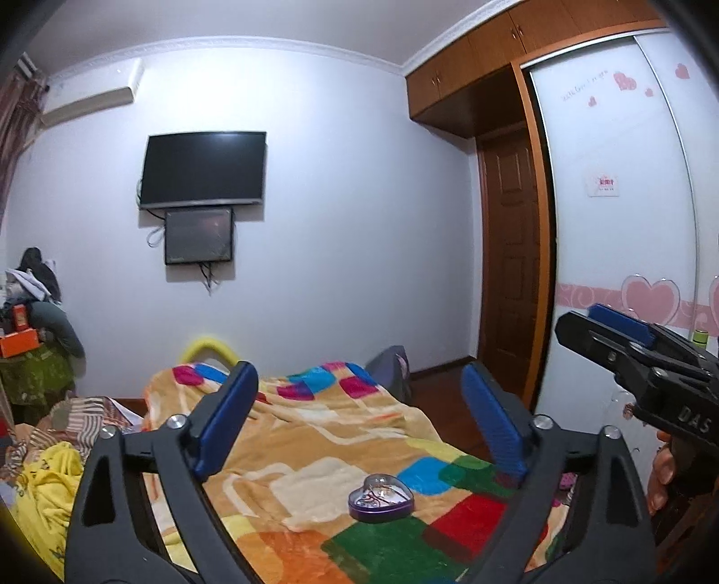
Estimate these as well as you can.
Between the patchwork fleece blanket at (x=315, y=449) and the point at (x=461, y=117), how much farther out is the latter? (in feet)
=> Approx. 4.0 feet
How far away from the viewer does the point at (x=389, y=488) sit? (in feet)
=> Approx. 1.2 feet
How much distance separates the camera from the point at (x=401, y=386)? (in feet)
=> Approx. 5.2 feet
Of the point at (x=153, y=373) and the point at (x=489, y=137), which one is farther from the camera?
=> The point at (x=489, y=137)
